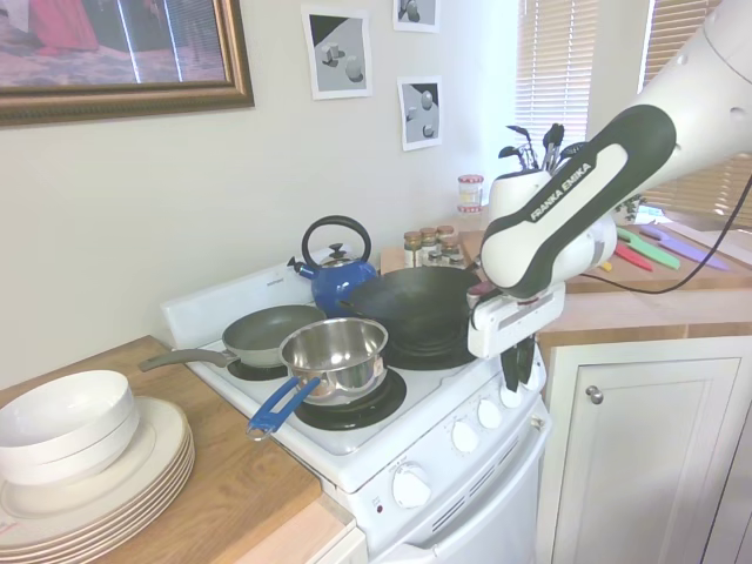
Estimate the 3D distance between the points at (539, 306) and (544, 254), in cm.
24.8
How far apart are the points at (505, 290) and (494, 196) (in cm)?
15.4
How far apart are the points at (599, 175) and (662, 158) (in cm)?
5.1
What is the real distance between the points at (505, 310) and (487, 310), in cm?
3.3
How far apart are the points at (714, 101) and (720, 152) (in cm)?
4.8
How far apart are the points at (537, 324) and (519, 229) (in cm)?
26.6
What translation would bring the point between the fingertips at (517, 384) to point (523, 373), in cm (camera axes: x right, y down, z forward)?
0.7, -2.1, -0.9
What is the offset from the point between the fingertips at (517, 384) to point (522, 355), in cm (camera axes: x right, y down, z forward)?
0.2, -5.1, -1.9
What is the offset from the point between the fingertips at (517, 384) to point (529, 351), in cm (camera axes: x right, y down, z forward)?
1.2, -5.7, -2.1
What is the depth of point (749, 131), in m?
0.38
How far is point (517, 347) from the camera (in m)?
0.71
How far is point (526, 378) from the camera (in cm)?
75.4
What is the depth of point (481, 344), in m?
0.66
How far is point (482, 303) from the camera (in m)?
0.65
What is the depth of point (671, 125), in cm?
38.5
